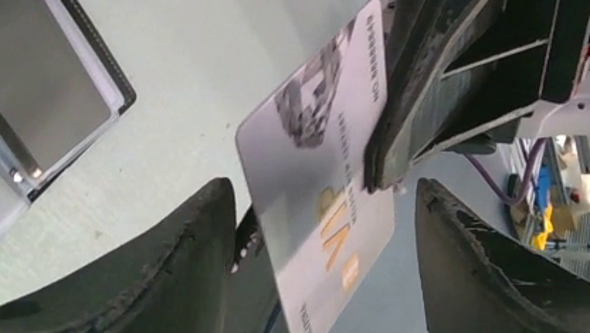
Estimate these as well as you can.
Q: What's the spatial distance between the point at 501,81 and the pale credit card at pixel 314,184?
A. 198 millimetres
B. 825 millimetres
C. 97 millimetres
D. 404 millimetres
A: C
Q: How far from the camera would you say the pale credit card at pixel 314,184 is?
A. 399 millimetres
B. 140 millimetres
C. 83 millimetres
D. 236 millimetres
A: B
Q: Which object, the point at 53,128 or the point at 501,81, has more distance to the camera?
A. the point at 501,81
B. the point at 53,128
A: B
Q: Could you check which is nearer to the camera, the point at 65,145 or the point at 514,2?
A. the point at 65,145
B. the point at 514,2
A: B
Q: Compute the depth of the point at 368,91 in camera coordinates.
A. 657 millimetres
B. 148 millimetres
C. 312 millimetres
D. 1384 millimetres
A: B
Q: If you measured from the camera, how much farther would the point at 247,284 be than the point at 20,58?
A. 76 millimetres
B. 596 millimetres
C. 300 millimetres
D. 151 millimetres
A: D
